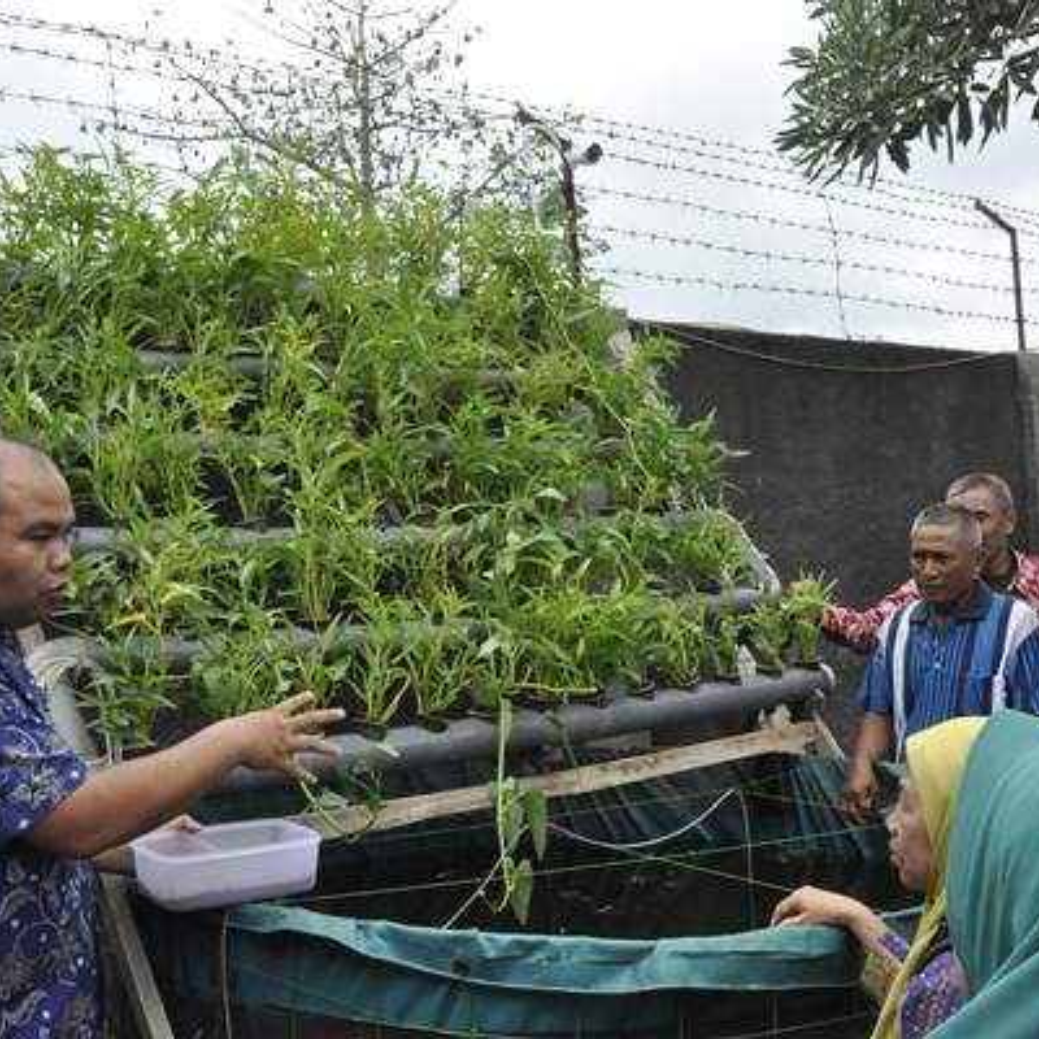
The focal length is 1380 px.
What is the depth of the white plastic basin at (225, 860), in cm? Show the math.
Opposite edges: (133, 874), (320, 851)
True span ≈ 29.0 cm
Span in the image = √((320 - 133)² + (874 - 851)²) = 188 px
Depth = focal length × true span / span in the image = 1380 × 29.0 / 188 = 212.9 cm
